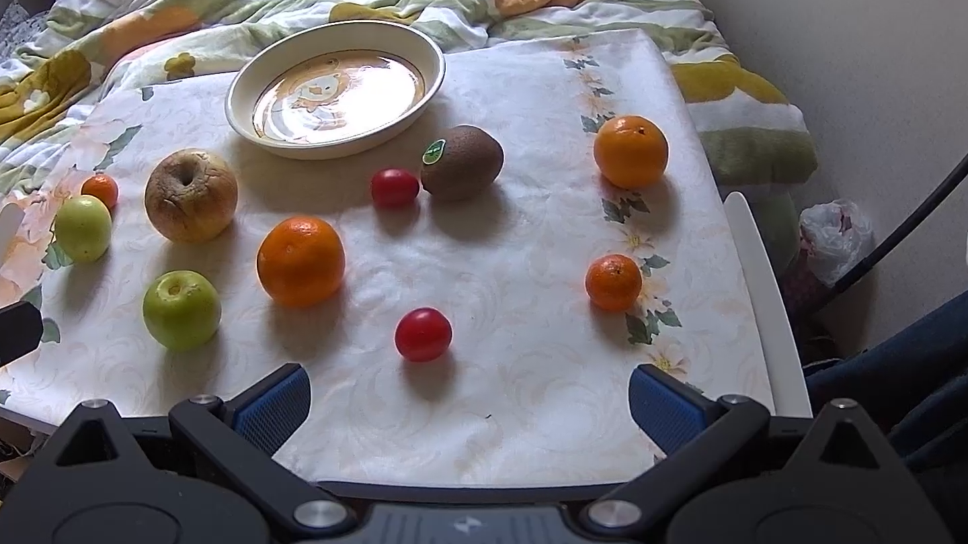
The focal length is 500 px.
Operator: 66 millimeters of clearance, enough for the tomato?
(A) Yes
(B) No
Robot: A
Operator: Which is closer to where the photo was taken from, the empty cream plate or the tomato?
(A) the tomato
(B) the empty cream plate
Robot: A
Operator: Estimate the distance that separates the empty cream plate @ (337, 89) and the tomato @ (422, 333).
(A) 403 millimeters
(B) 268 millimeters
Robot: B
